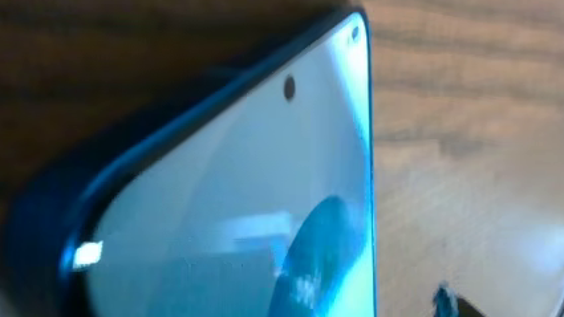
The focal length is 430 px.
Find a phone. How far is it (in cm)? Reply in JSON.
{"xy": [189, 238], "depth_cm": 6.3}
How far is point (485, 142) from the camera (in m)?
0.16
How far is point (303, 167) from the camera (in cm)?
8.1
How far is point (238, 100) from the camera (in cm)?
6.6
